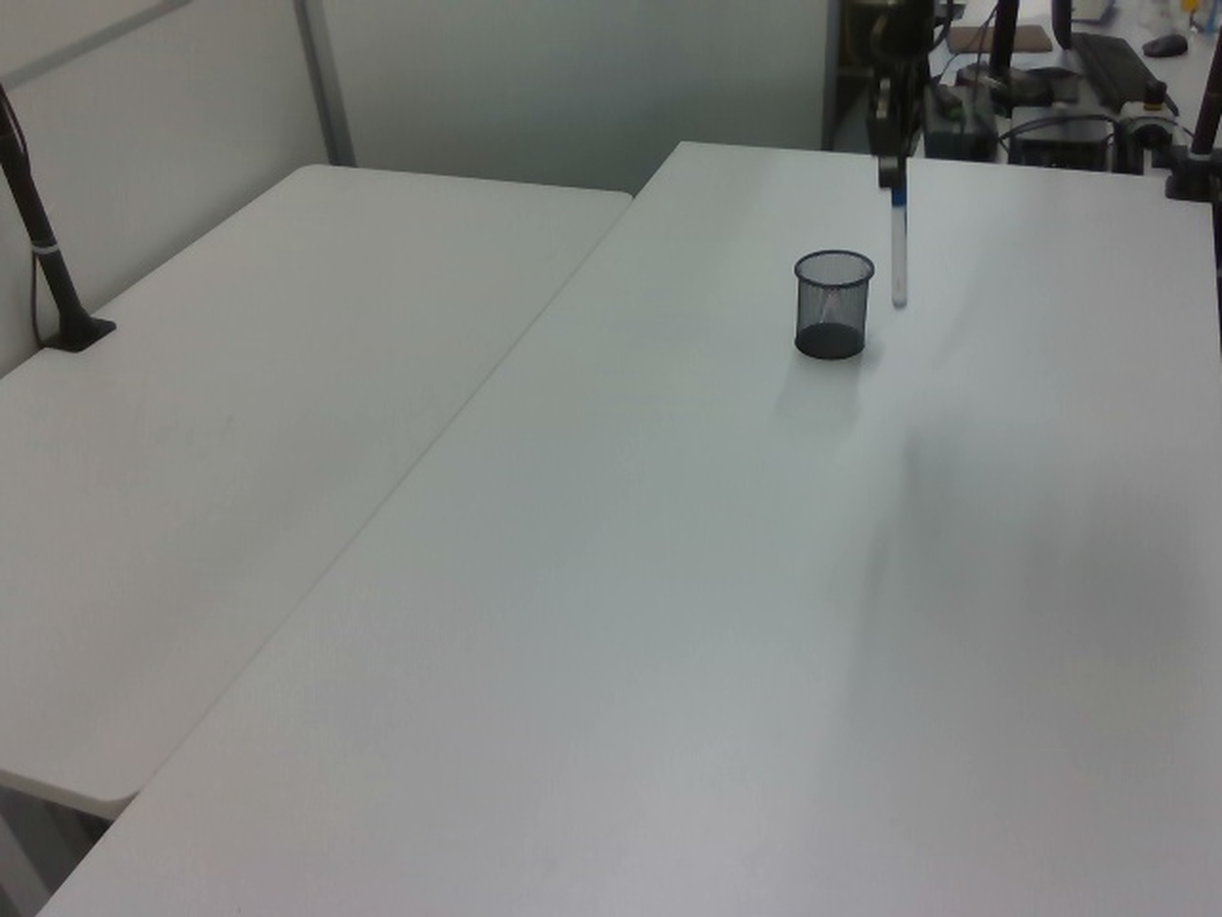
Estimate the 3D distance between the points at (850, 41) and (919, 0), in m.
0.064
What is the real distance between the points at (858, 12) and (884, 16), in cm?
2.8
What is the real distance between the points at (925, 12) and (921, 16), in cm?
0.5
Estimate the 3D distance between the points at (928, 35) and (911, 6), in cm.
3.1
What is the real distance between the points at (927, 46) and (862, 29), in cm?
5.9
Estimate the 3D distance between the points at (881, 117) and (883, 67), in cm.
4.2
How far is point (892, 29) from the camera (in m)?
0.984
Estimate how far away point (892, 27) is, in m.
0.983
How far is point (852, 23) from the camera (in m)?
1.004
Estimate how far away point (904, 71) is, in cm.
104.3
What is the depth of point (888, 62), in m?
1.002
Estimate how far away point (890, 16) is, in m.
0.978
